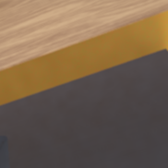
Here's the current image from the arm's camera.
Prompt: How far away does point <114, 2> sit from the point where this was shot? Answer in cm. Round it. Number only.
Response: 36

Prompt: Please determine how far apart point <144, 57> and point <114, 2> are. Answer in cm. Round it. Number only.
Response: 96

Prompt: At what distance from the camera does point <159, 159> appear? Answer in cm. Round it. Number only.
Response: 58

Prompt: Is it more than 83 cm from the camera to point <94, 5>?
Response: No

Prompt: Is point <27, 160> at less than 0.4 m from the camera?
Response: No

